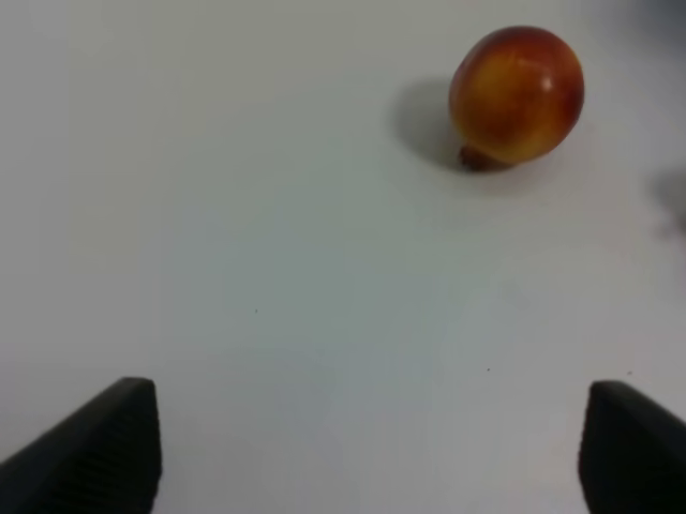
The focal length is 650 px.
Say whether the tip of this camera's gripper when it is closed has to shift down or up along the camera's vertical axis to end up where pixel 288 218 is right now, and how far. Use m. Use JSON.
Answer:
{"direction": "up", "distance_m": 0.056}

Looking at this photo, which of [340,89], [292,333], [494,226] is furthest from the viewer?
[340,89]

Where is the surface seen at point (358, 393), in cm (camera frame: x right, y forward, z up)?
(0.5, 34.3, -7.0)

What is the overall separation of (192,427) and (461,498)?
0.453ft

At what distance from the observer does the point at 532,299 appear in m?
0.37

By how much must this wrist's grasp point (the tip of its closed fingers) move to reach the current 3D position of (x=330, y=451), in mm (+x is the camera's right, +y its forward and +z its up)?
(-13, 204, -66)

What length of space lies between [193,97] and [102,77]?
0.214ft

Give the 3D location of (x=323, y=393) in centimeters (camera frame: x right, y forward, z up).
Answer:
(-1.4, 34.2, -7.0)

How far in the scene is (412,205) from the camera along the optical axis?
403mm

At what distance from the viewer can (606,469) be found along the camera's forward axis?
117mm

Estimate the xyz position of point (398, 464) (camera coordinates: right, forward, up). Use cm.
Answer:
(2.5, 32.5, -10.1)

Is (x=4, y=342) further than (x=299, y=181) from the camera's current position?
No

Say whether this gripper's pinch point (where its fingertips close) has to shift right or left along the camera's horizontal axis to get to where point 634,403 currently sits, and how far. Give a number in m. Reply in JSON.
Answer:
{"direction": "right", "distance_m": 0.046}

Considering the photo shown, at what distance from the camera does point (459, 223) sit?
0.40m

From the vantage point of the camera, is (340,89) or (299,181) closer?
(299,181)

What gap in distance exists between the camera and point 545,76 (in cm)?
35.4

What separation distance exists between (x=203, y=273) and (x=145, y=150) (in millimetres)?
100

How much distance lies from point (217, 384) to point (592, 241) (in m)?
0.23

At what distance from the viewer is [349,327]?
362 mm

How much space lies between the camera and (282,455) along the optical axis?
1.069ft

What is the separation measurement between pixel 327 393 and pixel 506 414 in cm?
9.4

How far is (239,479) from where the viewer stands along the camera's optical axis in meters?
0.32

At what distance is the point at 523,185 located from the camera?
1.353ft

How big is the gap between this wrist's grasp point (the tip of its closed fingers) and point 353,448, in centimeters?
21.5

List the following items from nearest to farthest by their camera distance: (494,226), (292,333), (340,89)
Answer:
(292,333), (494,226), (340,89)

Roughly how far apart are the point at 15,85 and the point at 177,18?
0.12m
